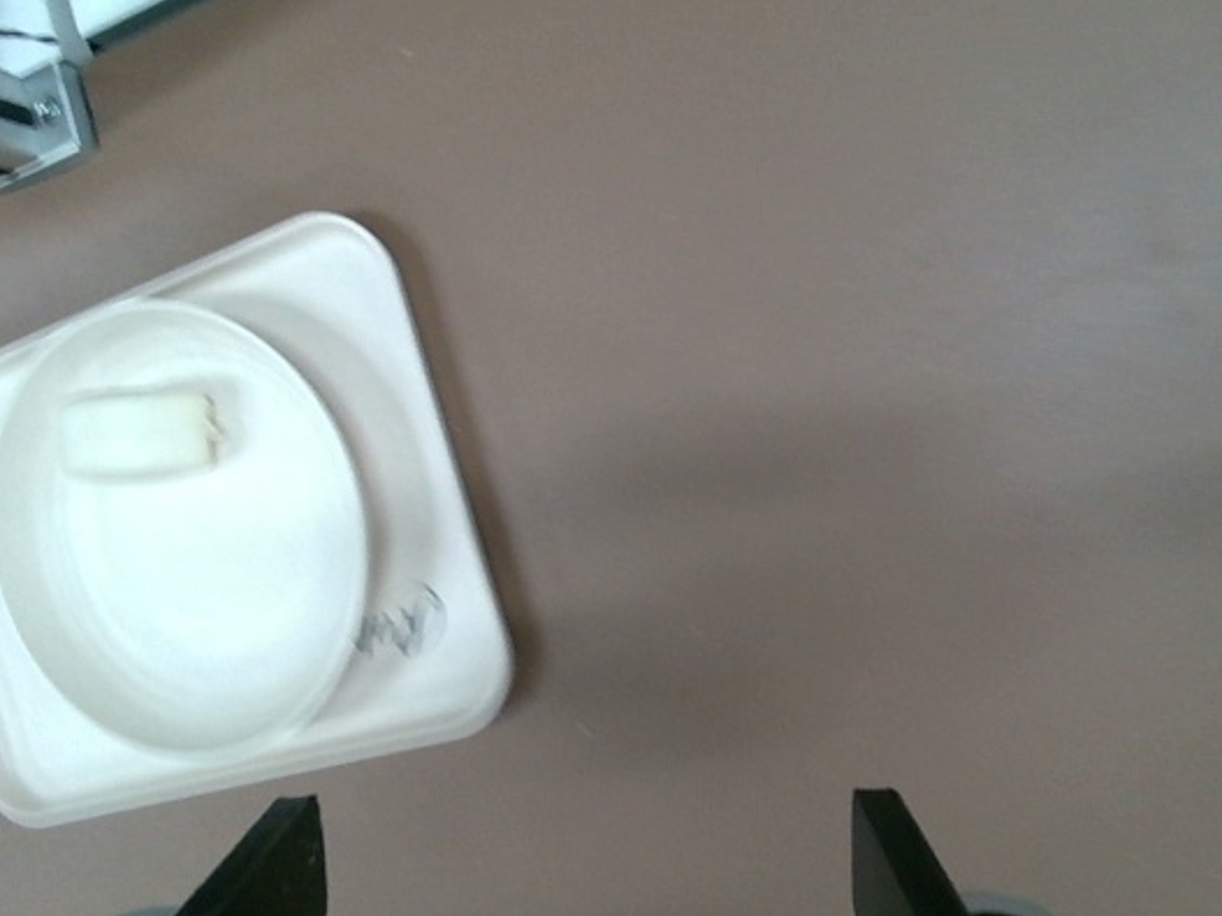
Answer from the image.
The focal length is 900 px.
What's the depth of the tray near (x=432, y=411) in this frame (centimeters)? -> Approx. 36.7cm
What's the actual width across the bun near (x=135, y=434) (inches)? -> Approx. 1.4in
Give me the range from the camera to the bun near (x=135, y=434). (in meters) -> Approx. 0.378m
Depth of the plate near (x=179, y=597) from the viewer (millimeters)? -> Approx. 416mm
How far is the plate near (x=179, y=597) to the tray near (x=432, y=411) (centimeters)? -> Approx. 16.2cm
